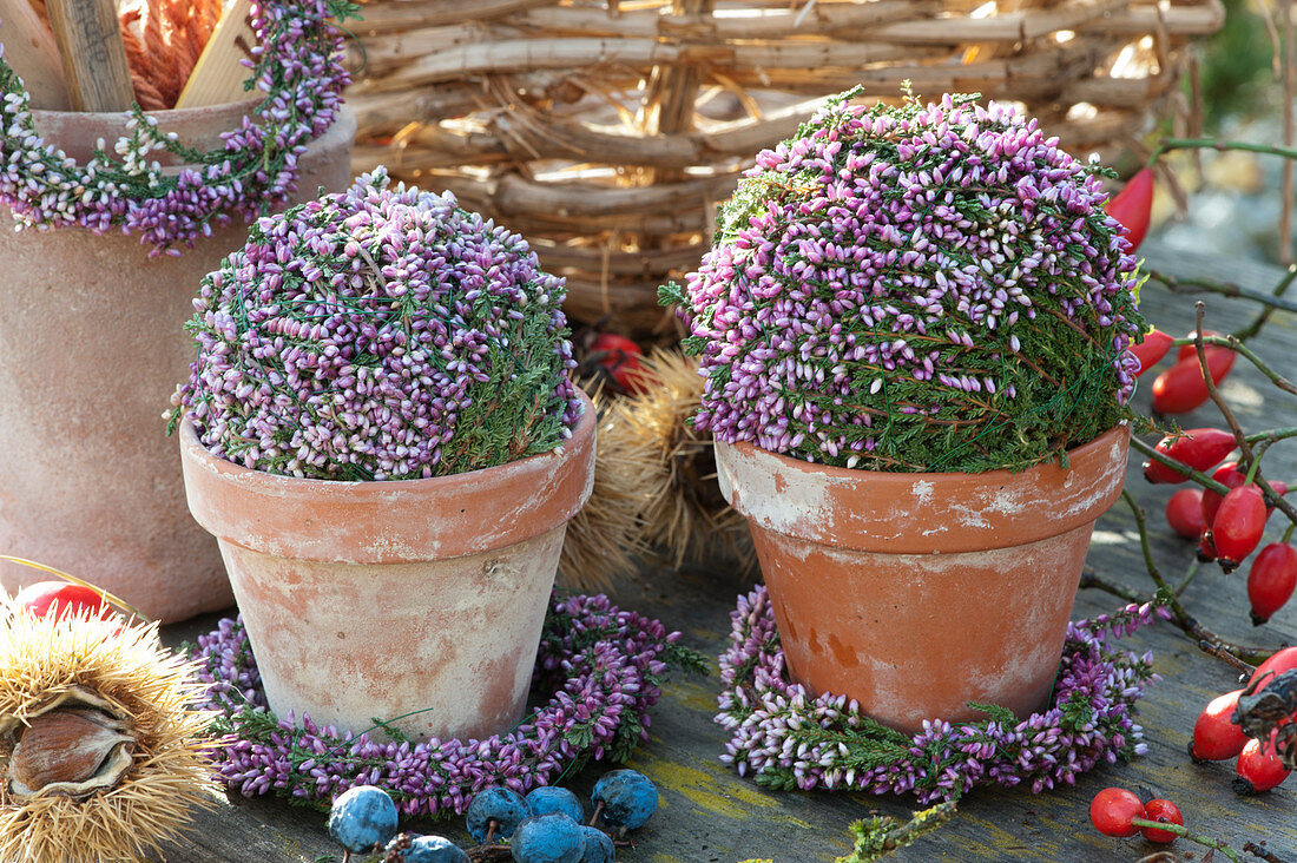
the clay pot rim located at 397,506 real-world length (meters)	0.085
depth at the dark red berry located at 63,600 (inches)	16.3
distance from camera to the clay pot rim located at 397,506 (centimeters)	36.8
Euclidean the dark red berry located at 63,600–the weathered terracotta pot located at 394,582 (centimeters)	9.2
